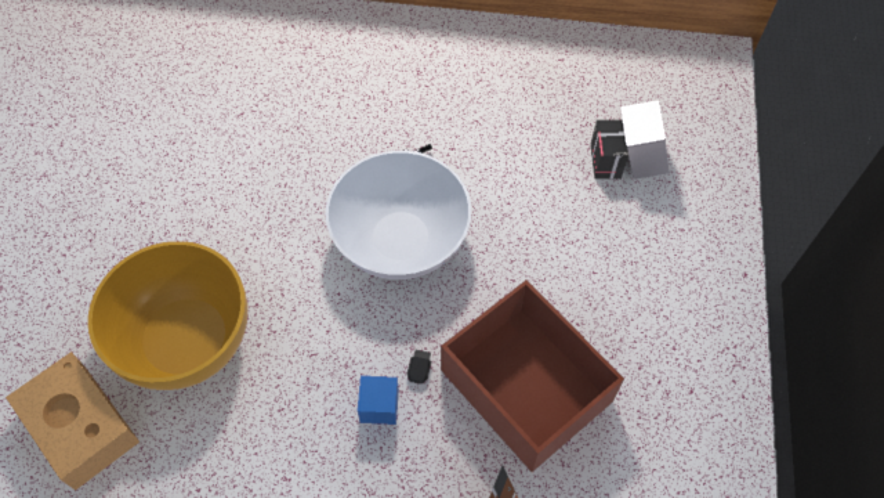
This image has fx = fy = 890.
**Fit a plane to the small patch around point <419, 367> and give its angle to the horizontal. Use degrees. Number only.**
1

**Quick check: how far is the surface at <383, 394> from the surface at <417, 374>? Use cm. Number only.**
5.2

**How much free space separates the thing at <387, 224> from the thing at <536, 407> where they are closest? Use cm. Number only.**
7.3

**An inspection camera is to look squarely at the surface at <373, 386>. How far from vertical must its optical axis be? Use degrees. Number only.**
0

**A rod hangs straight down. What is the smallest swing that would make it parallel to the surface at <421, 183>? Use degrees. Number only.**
36

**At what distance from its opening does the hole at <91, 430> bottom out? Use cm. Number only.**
0.7

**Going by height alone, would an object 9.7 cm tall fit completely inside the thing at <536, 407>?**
no

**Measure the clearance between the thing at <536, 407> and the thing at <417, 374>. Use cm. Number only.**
1.1

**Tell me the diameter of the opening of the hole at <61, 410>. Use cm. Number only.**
3.5

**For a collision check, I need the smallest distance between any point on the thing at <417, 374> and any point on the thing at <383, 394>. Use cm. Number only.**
1.3

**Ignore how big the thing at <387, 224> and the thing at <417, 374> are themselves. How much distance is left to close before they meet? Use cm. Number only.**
7.4

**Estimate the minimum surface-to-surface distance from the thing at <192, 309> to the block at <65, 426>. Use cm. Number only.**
2.2

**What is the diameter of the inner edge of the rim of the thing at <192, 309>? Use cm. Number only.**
14.5

